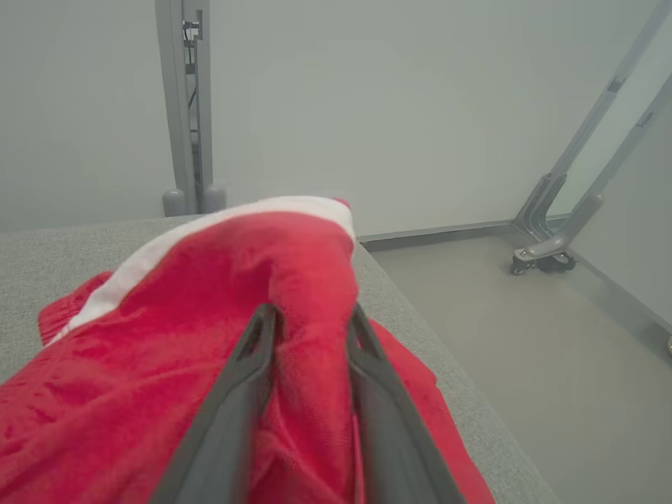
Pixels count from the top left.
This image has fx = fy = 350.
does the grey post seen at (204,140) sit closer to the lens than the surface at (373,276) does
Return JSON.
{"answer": false}

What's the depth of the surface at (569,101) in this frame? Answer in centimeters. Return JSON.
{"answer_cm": 82.6}

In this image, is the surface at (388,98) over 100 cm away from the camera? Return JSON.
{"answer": false}

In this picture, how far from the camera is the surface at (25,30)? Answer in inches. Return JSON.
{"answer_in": 14.3}

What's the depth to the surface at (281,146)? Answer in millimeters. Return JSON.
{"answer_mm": 623}

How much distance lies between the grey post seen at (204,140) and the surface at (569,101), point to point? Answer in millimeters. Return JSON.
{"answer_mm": 815}

